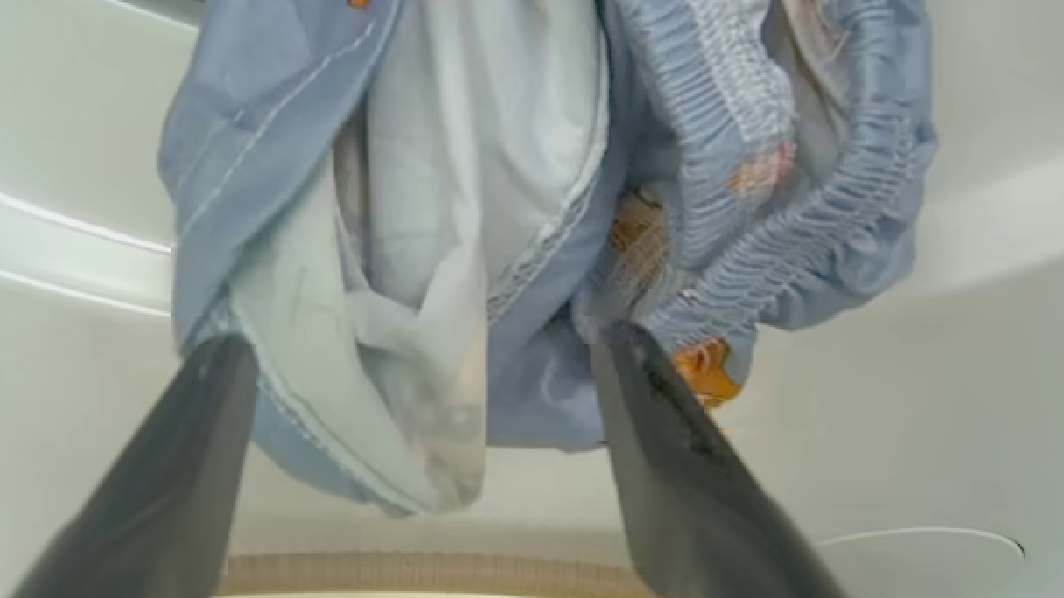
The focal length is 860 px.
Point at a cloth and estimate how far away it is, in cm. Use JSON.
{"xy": [548, 119], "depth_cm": 14.8}
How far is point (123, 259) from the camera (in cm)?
20.5
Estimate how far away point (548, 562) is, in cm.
25.9
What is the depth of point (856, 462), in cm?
25.3
